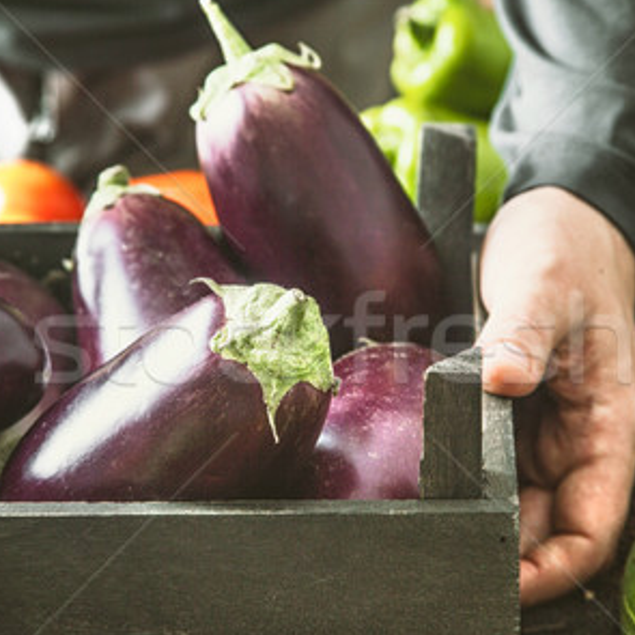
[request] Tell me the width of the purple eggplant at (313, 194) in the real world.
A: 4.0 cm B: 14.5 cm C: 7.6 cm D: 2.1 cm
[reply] C
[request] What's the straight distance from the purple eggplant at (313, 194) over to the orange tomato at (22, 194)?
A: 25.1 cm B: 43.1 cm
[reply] B
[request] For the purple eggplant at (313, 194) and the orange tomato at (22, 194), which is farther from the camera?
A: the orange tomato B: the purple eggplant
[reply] A
